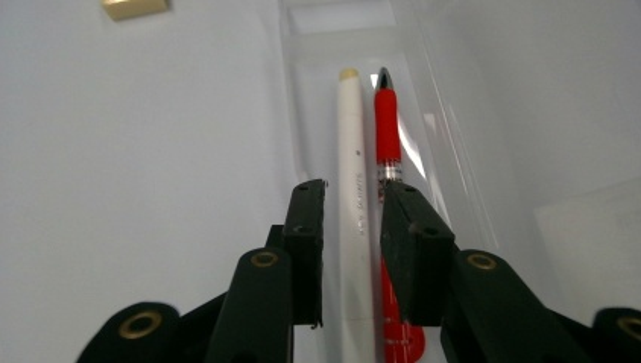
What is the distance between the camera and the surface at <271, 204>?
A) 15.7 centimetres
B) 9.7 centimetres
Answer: A
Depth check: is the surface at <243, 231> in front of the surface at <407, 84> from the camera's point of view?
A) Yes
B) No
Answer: A
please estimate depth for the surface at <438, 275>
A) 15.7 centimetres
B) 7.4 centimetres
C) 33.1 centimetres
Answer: B
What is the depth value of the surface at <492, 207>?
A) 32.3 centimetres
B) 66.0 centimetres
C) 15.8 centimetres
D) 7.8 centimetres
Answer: C
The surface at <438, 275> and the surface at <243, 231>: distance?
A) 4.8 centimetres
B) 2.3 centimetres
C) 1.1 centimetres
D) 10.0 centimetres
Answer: D
